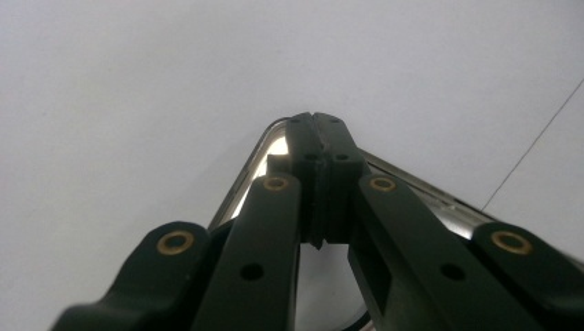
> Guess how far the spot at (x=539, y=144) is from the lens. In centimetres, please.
The camera is 11.8 centimetres from the spot at (x=539, y=144).
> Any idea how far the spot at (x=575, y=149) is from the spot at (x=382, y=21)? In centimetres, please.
9.3 centimetres
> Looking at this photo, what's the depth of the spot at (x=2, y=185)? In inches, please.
About 4.3 inches from the camera.
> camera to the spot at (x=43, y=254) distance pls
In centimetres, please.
Estimated at 10.4 centimetres.
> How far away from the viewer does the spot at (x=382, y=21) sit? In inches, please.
Approximately 5.2 inches.
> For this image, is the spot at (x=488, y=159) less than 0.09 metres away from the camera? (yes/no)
no
